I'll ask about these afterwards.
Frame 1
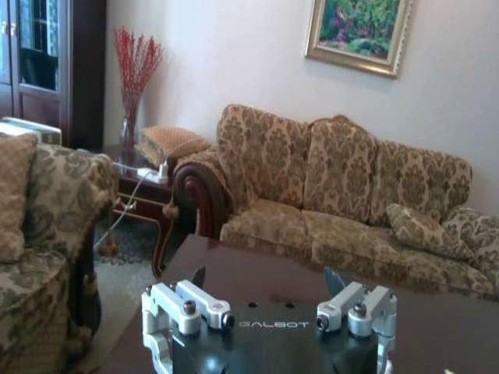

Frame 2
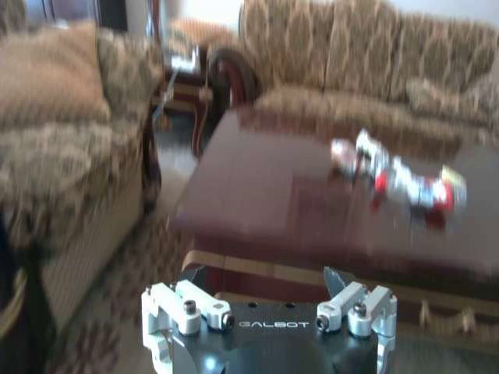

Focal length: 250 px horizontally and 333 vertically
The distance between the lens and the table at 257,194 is 0.61 m.
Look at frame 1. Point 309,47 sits 2.15 m from the camera.
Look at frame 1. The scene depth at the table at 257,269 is 0.90 m.
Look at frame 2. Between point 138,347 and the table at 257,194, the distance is 0.63 m.
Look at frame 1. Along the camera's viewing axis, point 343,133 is 1.99 m out.
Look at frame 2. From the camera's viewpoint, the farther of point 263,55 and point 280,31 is point 280,31.
